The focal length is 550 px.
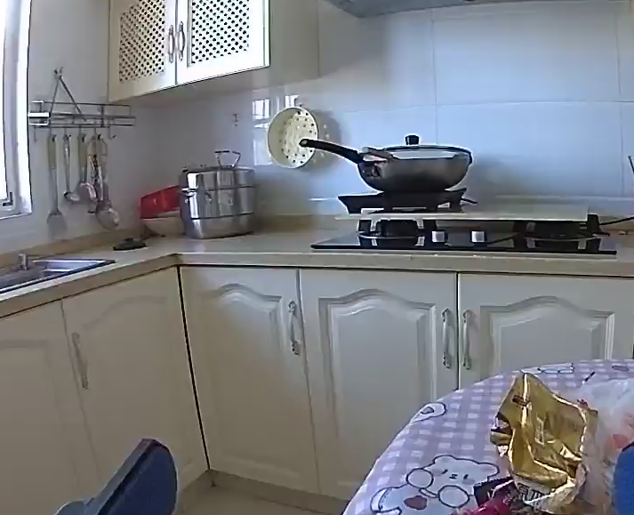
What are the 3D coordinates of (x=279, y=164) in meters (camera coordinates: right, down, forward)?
(-0.144, -0.348, 2.057)

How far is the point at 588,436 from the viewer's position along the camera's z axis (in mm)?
336

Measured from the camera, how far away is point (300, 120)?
6.446ft

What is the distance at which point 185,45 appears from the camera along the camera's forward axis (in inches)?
71.37

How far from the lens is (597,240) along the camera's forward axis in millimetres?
1275

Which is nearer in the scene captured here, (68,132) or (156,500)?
(156,500)

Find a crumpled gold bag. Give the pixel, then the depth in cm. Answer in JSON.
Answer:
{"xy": [550, 437], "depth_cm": 38.4}

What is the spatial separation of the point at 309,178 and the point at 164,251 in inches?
25.32

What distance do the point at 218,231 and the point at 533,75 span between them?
46.44 inches

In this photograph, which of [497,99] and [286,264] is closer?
[286,264]

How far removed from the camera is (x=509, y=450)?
42.6cm

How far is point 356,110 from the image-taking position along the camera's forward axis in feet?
6.21

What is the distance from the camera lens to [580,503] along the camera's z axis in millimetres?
334

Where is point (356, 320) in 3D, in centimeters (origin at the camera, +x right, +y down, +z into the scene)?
(9.7, 15.7, 136.1)

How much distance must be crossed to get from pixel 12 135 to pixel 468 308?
1.64 meters

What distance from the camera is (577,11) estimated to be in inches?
58.52

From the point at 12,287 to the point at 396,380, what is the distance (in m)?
0.99

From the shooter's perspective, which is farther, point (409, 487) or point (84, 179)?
point (84, 179)
